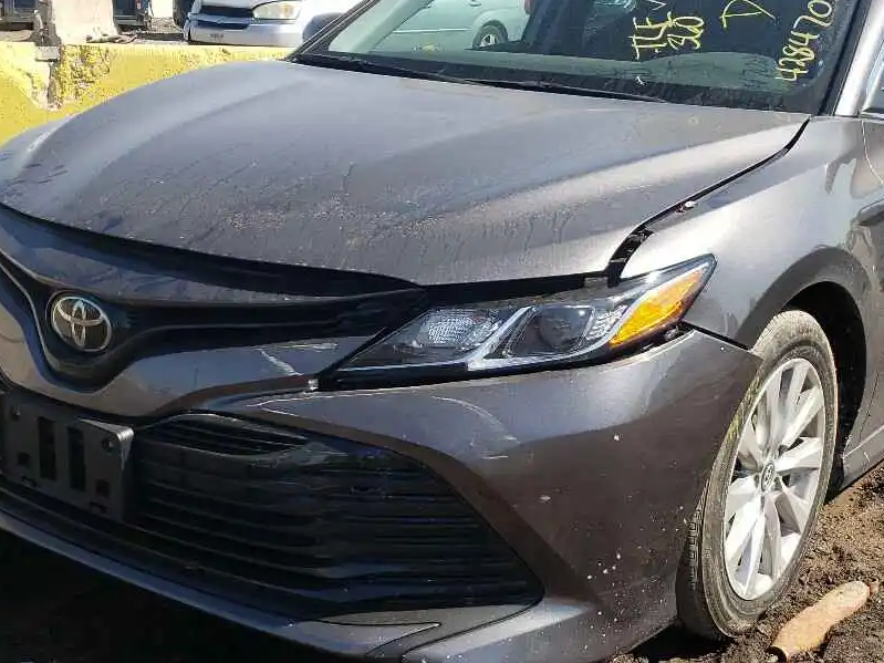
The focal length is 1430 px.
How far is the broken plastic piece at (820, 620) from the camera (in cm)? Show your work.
Endpoints: (779, 657), (863, 581)
Real span ≈ 27.4 cm
Apparent span = √((863 − 779)² + (657 − 581)²) = 113 px
Depth = focal length × real span / apparent span = 1430 × 27.4 / 113 = 346.7 cm
